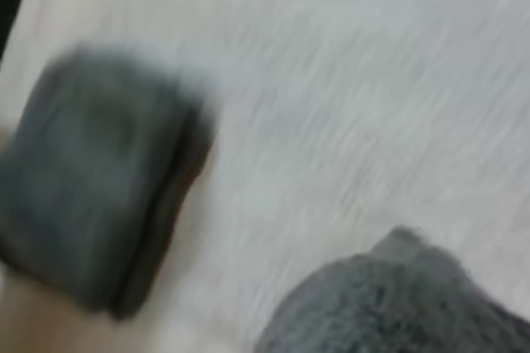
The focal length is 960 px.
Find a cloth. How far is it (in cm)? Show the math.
Position in the image: (74, 207)
Opposite edges: (34, 276), (144, 67)
Size in the image = √((144 − 34)² + (276 − 67)²) = 236 px
Physical size ≈ 14.0 cm
Distance = focal length × physical size / size in the image = 960 × 14.0 / 236 = 56.9 cm
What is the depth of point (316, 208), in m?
0.524
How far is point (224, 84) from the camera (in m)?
0.584
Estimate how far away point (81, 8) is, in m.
0.680
